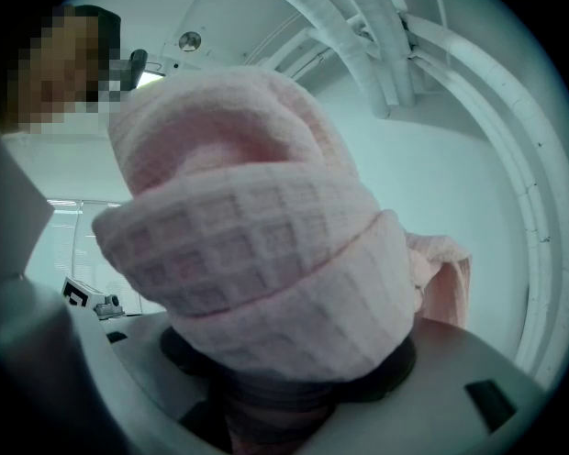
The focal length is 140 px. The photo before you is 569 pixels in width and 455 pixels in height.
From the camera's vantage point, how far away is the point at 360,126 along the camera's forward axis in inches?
30.10

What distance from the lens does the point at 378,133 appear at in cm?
68.2

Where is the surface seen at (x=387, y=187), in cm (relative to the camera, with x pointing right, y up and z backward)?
(57.9, 22.5, -66.1)

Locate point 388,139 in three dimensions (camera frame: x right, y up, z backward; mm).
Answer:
(629, 530, -641)

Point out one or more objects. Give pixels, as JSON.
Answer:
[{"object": "cloth", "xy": [264, 261]}]

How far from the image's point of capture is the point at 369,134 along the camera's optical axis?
724 millimetres

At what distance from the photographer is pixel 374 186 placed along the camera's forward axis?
2.347ft

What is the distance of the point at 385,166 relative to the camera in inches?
26.21

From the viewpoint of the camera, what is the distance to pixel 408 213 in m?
0.580

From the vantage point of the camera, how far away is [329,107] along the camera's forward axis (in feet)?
3.063

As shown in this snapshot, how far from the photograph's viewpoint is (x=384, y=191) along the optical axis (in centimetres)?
67.2
